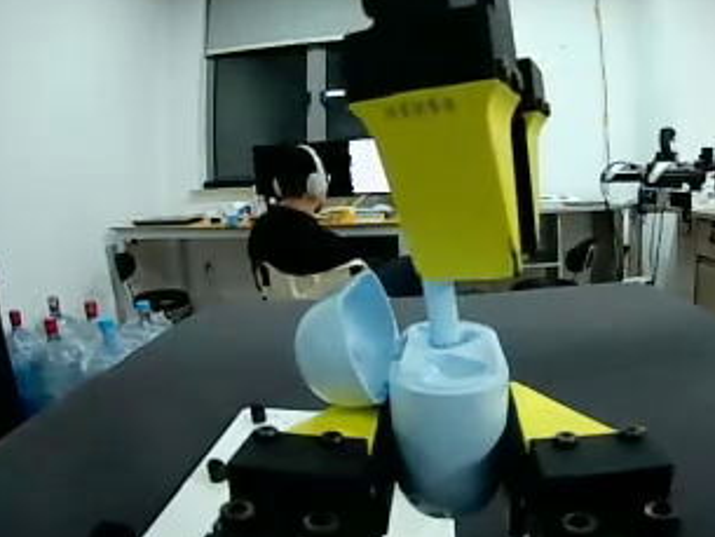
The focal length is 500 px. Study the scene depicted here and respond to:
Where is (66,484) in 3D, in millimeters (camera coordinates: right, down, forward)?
(-198, 147, 265)

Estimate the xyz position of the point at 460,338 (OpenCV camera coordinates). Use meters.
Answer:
(0.022, 0.016, 0.107)

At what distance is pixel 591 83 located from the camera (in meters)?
2.562

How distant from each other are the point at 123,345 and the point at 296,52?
2204 mm

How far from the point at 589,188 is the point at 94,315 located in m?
2.648

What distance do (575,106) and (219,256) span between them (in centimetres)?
230.6

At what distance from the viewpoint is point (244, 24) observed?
9.625 feet

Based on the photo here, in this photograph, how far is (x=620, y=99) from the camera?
8.379 ft

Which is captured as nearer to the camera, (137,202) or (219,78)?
(137,202)

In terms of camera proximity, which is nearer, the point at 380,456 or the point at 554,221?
the point at 380,456

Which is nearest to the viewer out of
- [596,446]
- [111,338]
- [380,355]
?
[596,446]

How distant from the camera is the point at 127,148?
266.8cm

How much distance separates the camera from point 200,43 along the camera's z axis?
2.957m

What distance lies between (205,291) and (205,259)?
0.202 meters

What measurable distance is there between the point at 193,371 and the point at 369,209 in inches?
77.57

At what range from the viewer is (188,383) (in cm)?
44.5

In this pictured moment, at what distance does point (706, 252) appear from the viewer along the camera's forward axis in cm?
150.2

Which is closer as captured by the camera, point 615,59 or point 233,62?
point 615,59

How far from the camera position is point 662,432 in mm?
275

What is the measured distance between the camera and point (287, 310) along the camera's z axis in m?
0.695

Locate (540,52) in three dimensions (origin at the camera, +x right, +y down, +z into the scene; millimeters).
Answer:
(1068, -1283, 2594)

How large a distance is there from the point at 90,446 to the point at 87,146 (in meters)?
2.478

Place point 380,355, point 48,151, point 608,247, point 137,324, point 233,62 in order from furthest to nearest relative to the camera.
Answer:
point 233,62, point 608,247, point 48,151, point 137,324, point 380,355
